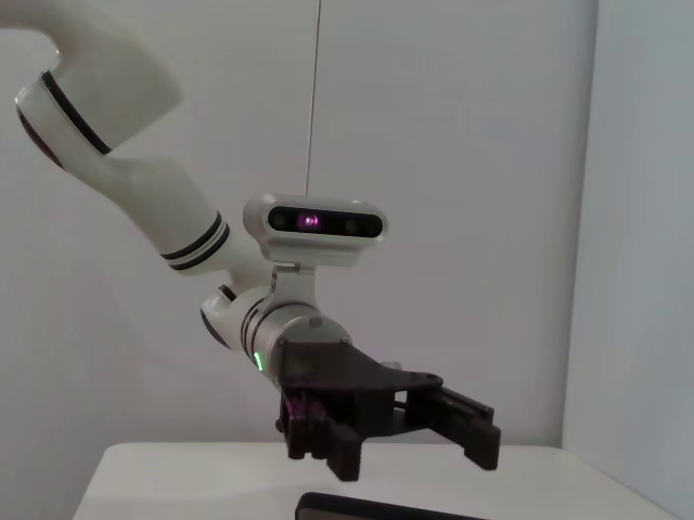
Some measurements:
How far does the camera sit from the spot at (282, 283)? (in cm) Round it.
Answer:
Roughly 45 centimeters
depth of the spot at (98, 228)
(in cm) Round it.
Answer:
Roughly 73 centimeters
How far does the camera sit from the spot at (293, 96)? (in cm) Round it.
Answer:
Roughly 75 centimeters
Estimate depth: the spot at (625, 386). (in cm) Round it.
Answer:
Roughly 73 centimeters
